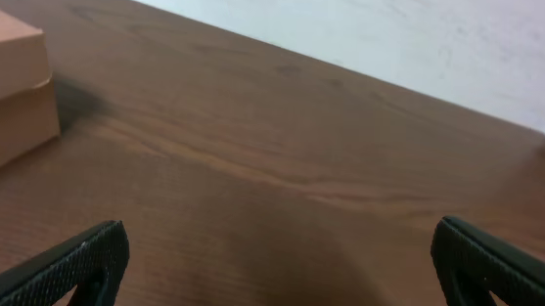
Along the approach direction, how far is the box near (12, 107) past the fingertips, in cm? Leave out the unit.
14.0
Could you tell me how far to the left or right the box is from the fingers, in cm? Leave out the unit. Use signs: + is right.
-19.3
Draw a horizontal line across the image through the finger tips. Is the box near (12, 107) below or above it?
above
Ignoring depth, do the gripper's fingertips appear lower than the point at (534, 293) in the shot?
no
